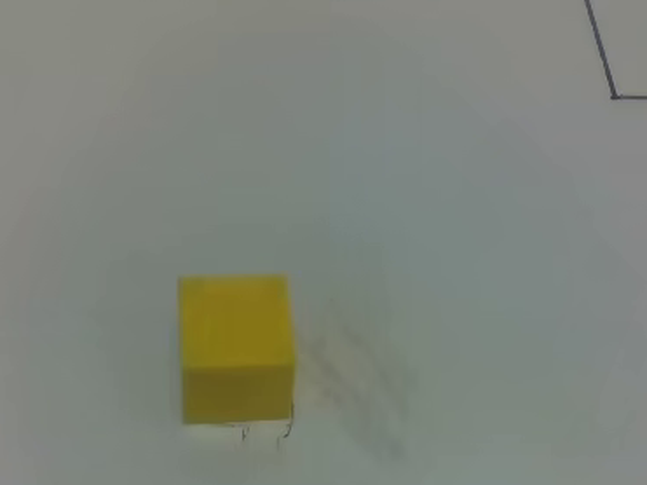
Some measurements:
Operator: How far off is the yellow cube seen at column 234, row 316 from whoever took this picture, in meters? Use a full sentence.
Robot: The distance from the camera to the yellow cube seen at column 234, row 316 is 0.361 meters.
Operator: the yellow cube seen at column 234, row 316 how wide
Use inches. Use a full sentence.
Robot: The yellow cube seen at column 234, row 316 is approximately 1.5 inches in width.
